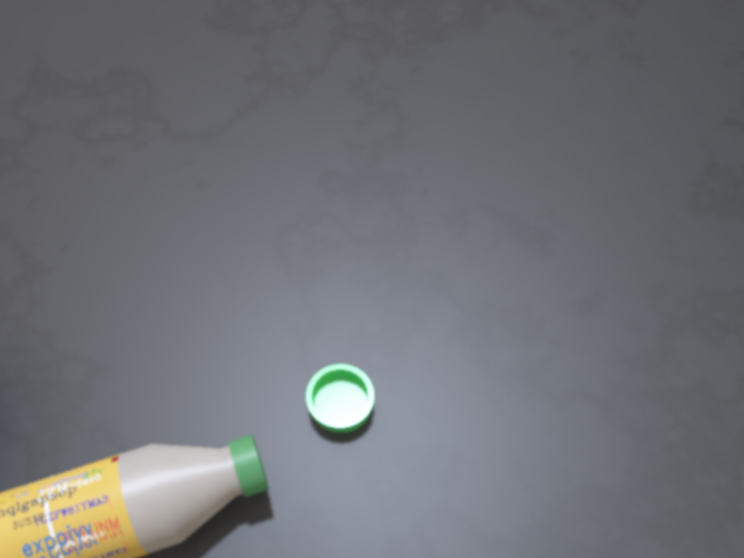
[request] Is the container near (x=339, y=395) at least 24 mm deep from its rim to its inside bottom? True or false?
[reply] false
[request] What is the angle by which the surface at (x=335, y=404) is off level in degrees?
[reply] 0
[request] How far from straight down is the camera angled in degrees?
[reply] 30
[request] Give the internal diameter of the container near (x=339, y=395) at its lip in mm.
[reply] 32
